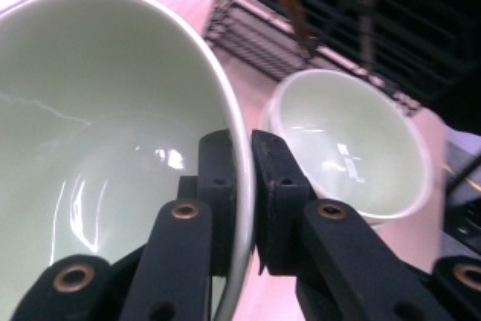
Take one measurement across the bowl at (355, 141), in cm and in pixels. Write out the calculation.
Real span ≈ 12.1 cm
Edge pixels: (296, 73), (408, 213)
Span in pixels = sqrt((408 - 296)^2 + (213 - 73)^2) = 179 px
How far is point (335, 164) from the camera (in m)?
0.284
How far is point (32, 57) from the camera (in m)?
0.141
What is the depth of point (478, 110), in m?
1.214
